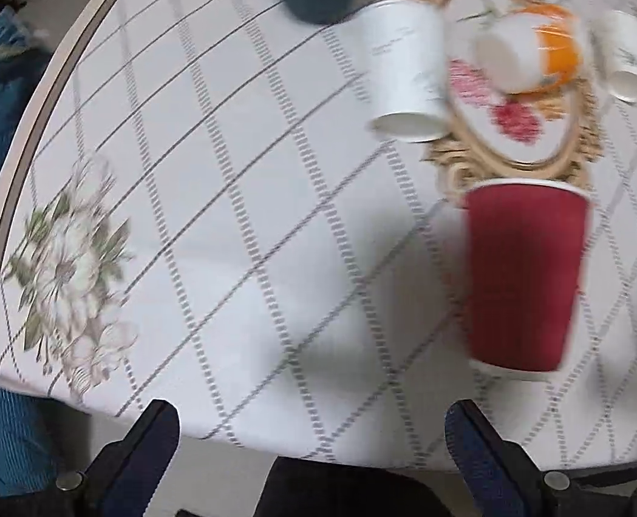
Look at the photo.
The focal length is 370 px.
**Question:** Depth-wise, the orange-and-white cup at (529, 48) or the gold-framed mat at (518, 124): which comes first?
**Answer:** orange-and-white cup

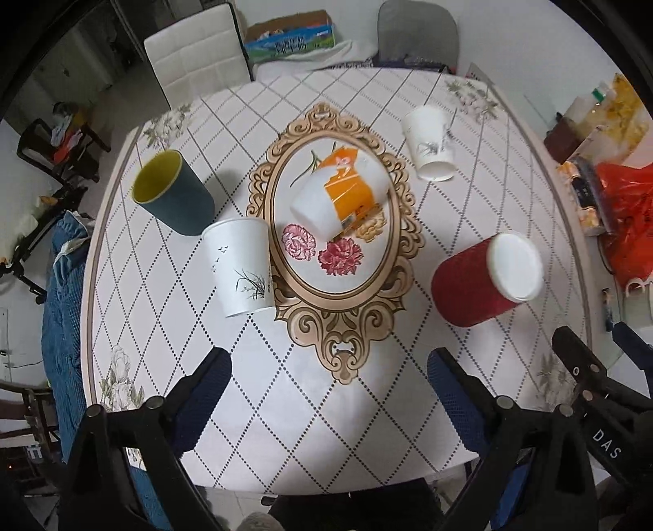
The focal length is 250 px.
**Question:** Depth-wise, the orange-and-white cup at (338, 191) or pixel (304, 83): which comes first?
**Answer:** orange-and-white cup at (338, 191)

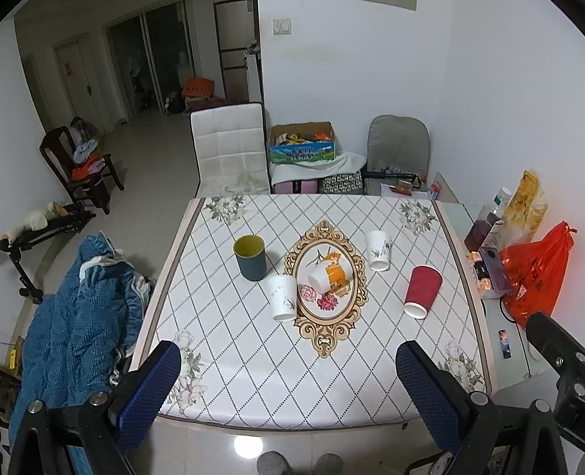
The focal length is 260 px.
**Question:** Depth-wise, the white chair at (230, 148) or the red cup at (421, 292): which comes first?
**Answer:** red cup

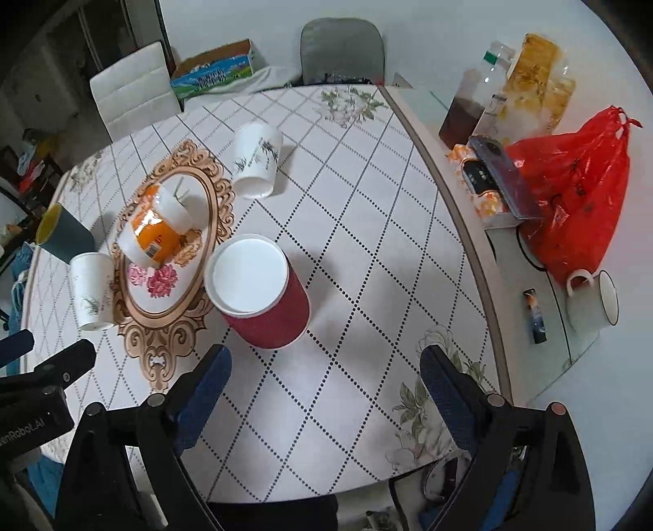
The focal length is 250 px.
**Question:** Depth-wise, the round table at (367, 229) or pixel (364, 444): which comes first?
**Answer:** pixel (364, 444)

